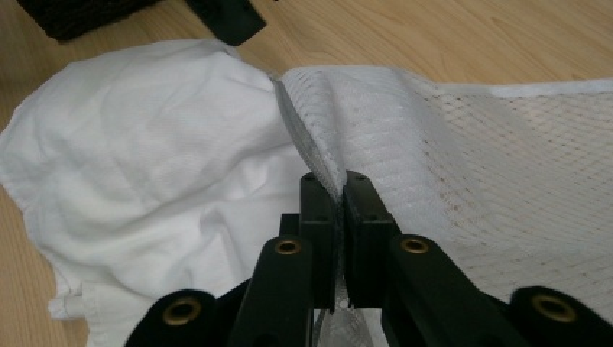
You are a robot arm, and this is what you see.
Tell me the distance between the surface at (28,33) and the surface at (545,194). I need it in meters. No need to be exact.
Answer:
0.43m
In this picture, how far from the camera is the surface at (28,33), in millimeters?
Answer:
279mm
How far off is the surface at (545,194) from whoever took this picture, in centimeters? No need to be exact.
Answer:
19cm
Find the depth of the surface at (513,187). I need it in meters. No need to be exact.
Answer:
0.19m
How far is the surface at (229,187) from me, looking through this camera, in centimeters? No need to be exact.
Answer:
18cm
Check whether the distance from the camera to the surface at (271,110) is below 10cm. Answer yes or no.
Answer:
no
